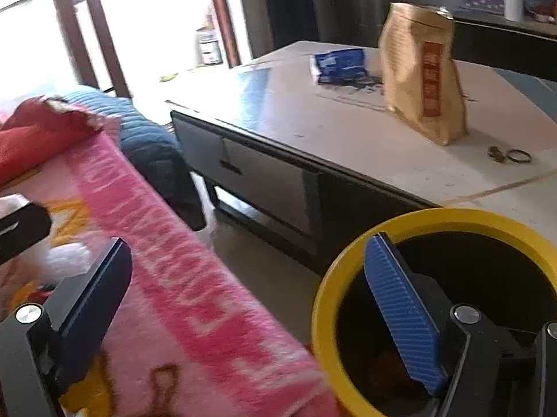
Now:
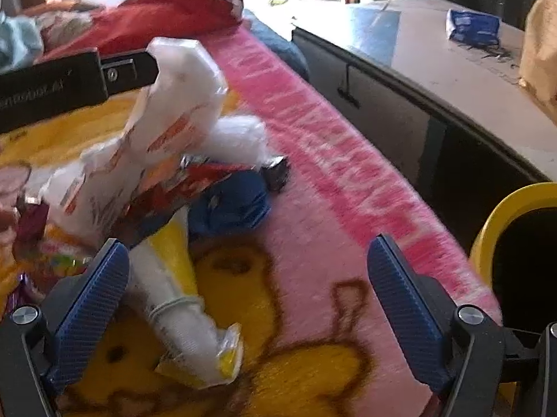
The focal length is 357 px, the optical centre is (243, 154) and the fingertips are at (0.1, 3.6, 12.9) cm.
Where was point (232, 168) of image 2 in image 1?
[52, 292]
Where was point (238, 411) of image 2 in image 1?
out of view
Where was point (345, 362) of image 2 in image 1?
out of view
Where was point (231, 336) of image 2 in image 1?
out of view
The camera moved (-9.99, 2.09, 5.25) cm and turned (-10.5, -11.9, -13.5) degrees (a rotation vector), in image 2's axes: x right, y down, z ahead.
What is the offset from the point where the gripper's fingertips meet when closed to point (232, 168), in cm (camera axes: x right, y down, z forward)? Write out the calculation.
Same point in image 1: (52, 292)
Lens distortion: too large to triangulate
Estimated depth ~ 21.2 cm
Right of the camera = (x - centre x) * depth / focal length = (232 - 243) * 21.2 / 357 = -0.7 cm
Down from the camera = (y - centre y) * depth / focal length = (168 - 154) * 21.2 / 357 = 0.8 cm
Offset = (right, down, depth) - fingertips = (-0.7, 0.8, 21.2) - (0.1, 3.6, 12.9) = (-0.8, -2.8, 8.3) cm
Is that point where the fingertips would close? no
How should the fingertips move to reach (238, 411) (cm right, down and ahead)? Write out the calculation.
Same point in image 1: out of view, so can't triangulate
Estimated depth ~ 14.2 cm
Right of the camera ~ -0.3 cm
Down from the camera ~ 12.7 cm
Offset = (right, down, depth) - fingertips = (-0.3, 12.7, 14.2) - (0.1, 3.6, 12.9) = (-0.4, 9.1, 1.3) cm
Is that point where the fingertips would close? no
